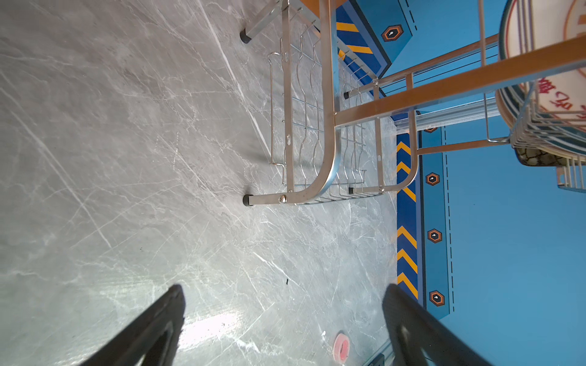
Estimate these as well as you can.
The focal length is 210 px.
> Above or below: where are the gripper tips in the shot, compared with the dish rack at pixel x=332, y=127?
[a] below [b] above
[a]
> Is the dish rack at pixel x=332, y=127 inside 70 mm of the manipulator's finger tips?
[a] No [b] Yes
[a]
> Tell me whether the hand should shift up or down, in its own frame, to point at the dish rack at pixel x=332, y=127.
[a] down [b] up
[b]
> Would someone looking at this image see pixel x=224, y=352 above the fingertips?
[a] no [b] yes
[a]
